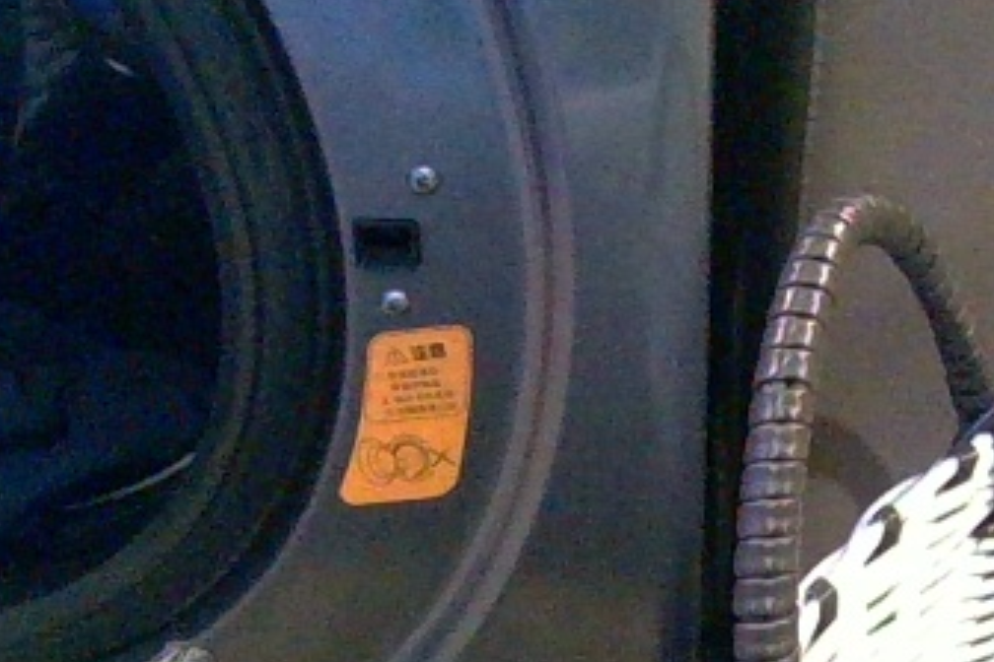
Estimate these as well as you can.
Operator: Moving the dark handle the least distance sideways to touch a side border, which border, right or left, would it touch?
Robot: right
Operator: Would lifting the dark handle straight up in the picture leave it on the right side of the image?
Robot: yes
